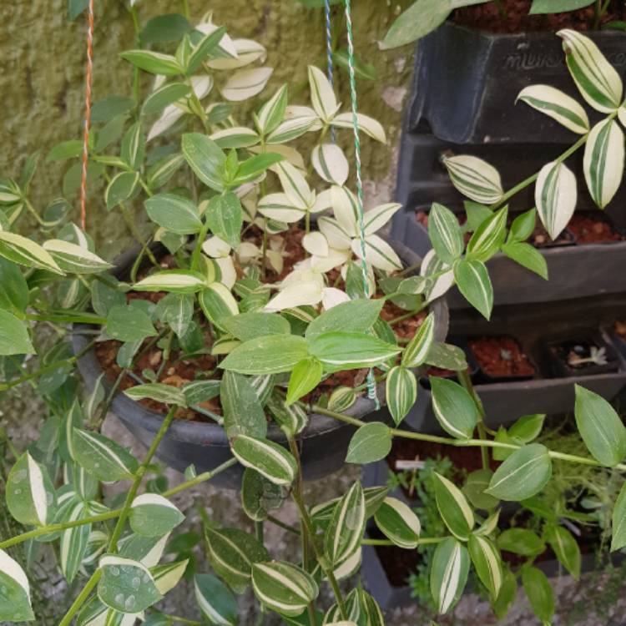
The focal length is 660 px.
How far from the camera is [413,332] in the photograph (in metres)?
0.77

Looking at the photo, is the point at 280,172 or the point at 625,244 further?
the point at 625,244

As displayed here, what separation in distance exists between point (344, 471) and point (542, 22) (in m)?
0.82

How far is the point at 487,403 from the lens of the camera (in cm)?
100

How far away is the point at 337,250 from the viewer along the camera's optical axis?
695 mm

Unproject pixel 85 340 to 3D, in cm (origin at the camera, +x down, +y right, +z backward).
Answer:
(3, -24, -69)

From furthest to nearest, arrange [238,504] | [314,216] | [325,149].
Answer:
[238,504]
[314,216]
[325,149]

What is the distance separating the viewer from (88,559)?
72 cm

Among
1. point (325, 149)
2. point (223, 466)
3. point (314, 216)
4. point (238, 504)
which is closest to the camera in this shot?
point (223, 466)

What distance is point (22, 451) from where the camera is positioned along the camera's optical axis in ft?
3.36

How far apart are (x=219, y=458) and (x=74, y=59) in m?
0.52

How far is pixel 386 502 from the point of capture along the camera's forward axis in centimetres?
68

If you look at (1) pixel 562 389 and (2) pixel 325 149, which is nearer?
(2) pixel 325 149

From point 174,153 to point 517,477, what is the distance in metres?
0.49

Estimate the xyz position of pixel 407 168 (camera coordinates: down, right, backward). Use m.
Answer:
(-0.21, 0.13, -0.94)

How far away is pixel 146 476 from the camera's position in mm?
1150

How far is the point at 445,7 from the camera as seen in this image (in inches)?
23.5

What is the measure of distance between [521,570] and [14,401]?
2.59 feet

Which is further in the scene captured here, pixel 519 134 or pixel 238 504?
pixel 238 504

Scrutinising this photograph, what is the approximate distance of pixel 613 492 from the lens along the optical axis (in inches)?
42.4

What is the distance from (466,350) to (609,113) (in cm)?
50

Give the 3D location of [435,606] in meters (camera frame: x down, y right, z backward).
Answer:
(0.30, 0.12, -0.67)

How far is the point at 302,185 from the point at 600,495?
0.75 metres
